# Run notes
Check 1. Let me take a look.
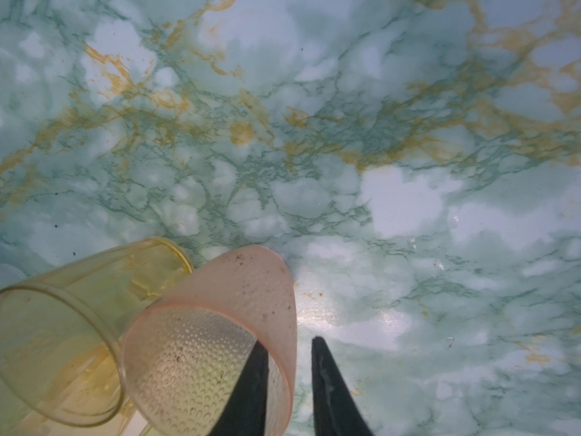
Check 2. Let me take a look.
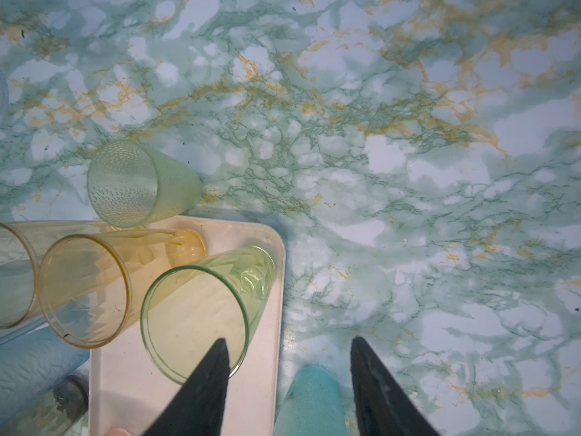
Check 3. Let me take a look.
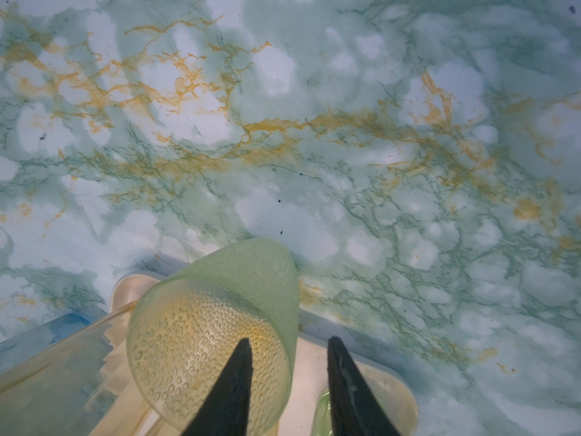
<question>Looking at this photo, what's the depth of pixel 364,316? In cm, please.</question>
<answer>19.8 cm.</answer>
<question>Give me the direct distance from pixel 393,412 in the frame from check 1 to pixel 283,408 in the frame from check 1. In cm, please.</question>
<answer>13.9 cm.</answer>
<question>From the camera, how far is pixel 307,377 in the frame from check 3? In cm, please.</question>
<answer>21.3 cm.</answer>
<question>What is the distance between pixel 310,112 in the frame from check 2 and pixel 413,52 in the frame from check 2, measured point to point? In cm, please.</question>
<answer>12.6 cm.</answer>
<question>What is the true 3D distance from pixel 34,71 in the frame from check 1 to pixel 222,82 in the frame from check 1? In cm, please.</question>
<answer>13.0 cm.</answer>
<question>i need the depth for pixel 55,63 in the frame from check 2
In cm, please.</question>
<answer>31.9 cm.</answer>
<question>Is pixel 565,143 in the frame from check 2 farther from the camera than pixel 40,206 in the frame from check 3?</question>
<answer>Yes.</answer>
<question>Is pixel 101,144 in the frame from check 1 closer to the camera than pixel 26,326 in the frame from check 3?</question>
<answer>Yes.</answer>
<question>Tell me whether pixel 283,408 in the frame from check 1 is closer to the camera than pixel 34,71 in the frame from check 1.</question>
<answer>Yes.</answer>
